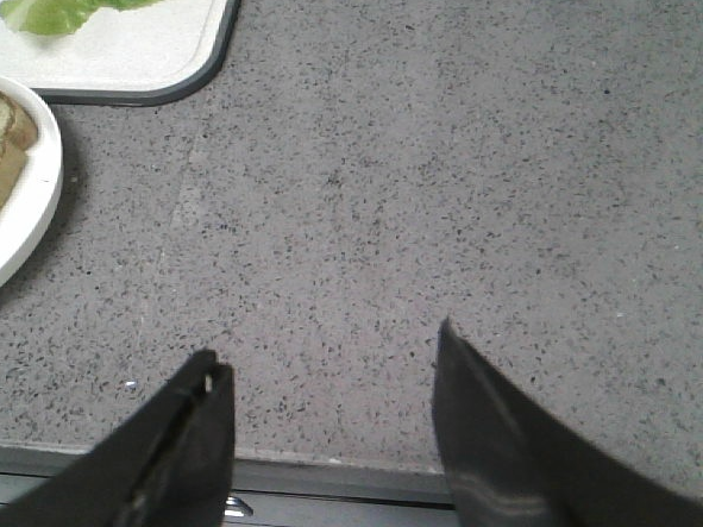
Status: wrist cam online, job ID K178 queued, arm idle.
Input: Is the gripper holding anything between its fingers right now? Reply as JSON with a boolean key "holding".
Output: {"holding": false}
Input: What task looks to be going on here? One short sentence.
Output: It looks like food prep, probably making a sandwich.
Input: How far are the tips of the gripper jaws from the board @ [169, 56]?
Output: approx. 307 millimetres
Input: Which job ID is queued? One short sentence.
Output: The queued job ID is K178.
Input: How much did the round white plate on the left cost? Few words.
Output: Can't tell from a photo.
